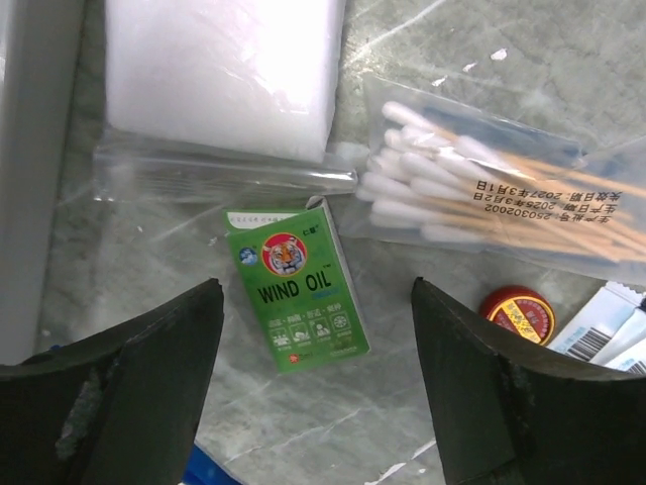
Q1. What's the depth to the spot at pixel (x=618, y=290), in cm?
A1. ~14.3 centimetres

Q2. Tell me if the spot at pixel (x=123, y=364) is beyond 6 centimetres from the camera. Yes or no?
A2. yes

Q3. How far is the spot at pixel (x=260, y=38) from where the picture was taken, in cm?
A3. ~11.1 centimetres

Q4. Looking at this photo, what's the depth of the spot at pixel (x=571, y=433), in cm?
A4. ~5.4 centimetres

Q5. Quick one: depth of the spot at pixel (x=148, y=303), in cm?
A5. ~16.2 centimetres

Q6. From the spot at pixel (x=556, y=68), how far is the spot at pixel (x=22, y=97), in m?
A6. ~0.165 metres

